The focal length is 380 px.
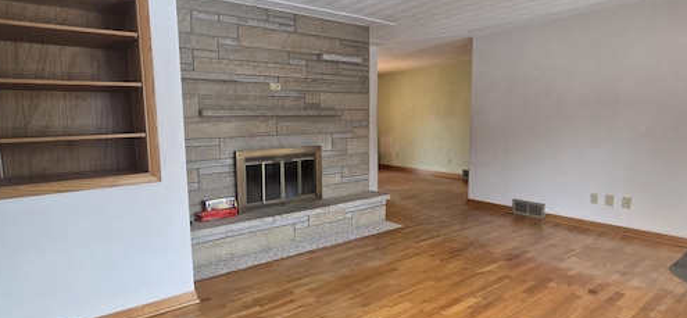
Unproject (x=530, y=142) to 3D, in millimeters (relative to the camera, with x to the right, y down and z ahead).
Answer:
(2203, -194, 4625)

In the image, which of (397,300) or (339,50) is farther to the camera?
(339,50)

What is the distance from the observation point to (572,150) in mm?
4299

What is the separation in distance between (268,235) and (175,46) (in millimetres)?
1797

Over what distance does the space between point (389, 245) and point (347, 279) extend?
874 millimetres

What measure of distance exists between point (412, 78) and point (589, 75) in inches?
173

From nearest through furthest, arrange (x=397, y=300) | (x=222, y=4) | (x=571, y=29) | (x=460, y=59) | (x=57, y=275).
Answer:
(x=57, y=275) → (x=397, y=300) → (x=222, y=4) → (x=571, y=29) → (x=460, y=59)

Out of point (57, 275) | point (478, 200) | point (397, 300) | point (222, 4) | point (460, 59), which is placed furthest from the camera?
point (460, 59)

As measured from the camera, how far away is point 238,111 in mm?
3434

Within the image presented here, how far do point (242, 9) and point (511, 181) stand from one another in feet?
12.1

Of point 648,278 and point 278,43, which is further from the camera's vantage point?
point 278,43

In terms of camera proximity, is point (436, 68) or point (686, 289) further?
point (436, 68)

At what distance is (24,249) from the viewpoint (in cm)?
186

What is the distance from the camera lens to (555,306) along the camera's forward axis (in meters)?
2.45

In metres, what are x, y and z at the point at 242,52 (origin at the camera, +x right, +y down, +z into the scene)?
(-0.94, -0.98, 3.47)

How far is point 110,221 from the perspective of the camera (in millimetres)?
2095

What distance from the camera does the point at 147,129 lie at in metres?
2.14

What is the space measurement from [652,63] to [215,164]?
415 centimetres

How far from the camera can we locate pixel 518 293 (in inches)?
103

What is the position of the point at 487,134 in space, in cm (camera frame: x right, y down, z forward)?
(186, -32, 504)

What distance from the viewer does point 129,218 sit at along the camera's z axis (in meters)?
2.16

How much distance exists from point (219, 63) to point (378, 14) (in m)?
1.67

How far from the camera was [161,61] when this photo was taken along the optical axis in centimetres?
219
